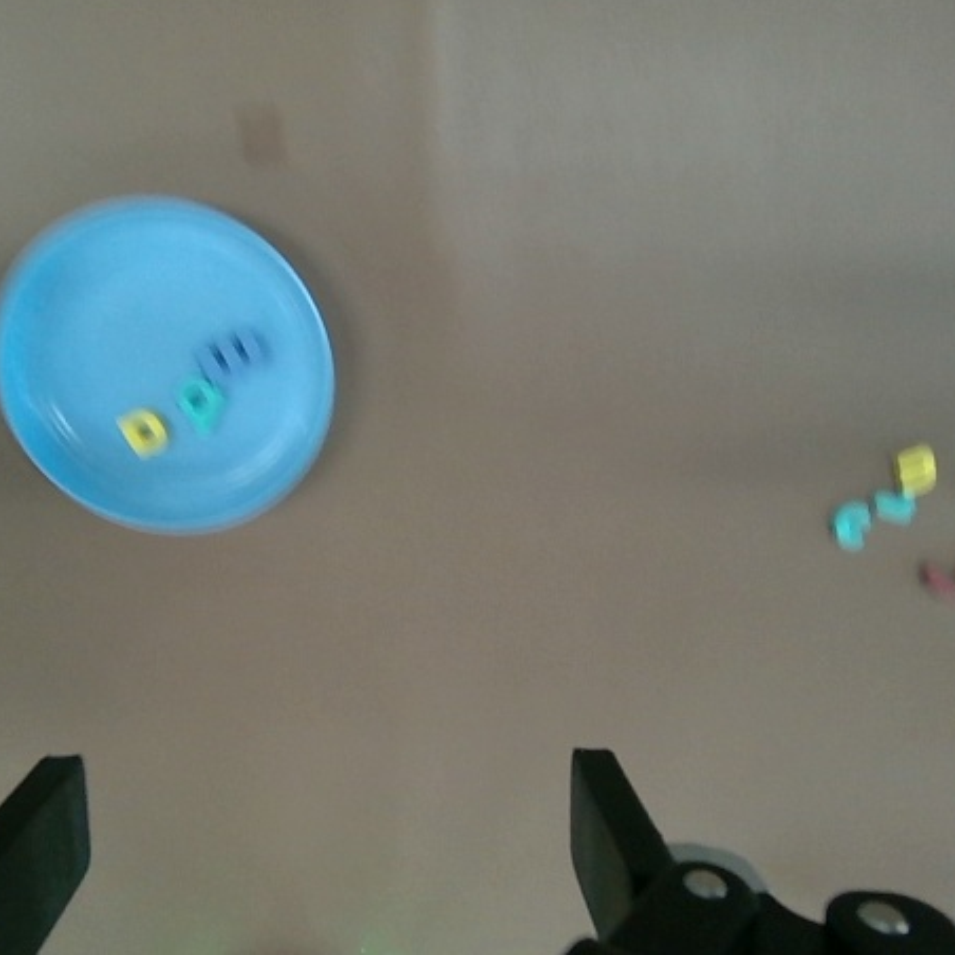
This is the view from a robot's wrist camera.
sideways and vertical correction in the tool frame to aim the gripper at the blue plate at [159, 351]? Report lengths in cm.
You'd move 12.8 centimetres to the left and 9.7 centimetres up.
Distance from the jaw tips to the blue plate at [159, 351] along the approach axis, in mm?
Around 344 millimetres to go.
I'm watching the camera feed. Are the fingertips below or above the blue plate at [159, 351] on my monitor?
In the image, the fingertips are below the blue plate at [159, 351].
